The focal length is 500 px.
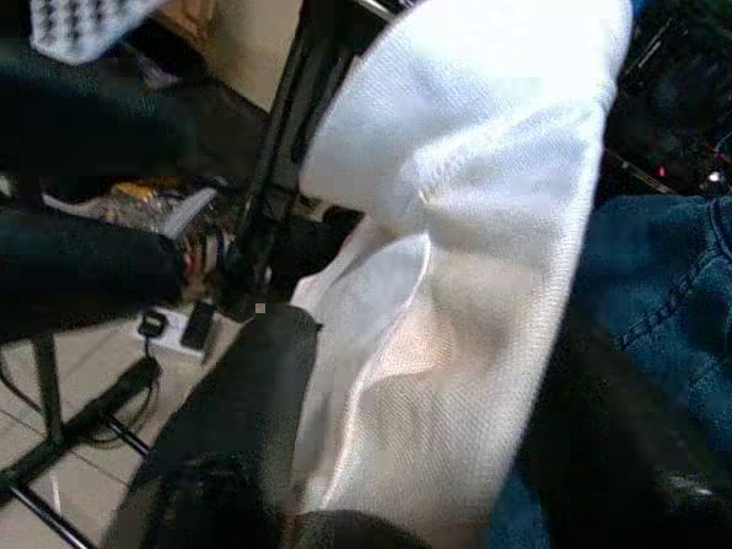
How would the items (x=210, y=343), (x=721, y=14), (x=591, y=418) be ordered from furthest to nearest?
1. (x=210, y=343)
2. (x=721, y=14)
3. (x=591, y=418)

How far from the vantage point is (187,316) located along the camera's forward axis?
946 mm

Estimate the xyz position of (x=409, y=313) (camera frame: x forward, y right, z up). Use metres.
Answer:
(0.100, 0.009, -0.008)

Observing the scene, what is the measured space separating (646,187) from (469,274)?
23.94 inches

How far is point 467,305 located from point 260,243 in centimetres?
89.7

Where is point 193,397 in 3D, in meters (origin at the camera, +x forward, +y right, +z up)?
(0.070, -0.024, -0.017)

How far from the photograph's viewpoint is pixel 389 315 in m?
0.105

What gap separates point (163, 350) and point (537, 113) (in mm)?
947

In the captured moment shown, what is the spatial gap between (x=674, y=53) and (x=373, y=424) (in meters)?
0.875

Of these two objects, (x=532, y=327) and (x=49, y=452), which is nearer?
(x=532, y=327)

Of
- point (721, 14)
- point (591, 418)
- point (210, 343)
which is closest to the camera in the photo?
point (591, 418)

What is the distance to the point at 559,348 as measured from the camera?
0.236 ft

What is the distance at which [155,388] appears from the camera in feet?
2.915

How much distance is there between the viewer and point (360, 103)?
0.421 ft

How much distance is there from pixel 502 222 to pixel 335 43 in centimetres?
67.4

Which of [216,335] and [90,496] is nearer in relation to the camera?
[90,496]

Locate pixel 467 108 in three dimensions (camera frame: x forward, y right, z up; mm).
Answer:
(108, 22, 36)

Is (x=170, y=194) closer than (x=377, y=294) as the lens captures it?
No

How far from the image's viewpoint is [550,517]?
0.066 metres

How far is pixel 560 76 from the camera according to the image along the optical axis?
105mm

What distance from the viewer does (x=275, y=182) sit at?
2.817ft

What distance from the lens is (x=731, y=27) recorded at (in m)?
0.740
